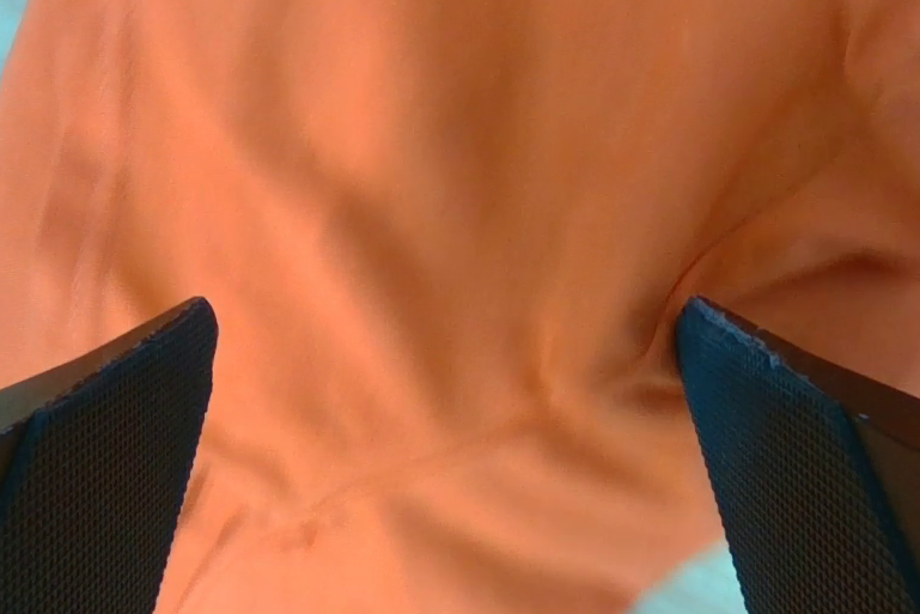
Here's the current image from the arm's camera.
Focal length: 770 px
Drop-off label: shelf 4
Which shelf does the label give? The label gives shelf 4.
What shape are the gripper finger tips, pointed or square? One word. Pointed
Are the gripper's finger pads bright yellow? No, the finger pads are dark, a blackish blue-grey.
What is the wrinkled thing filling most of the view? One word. Fabric
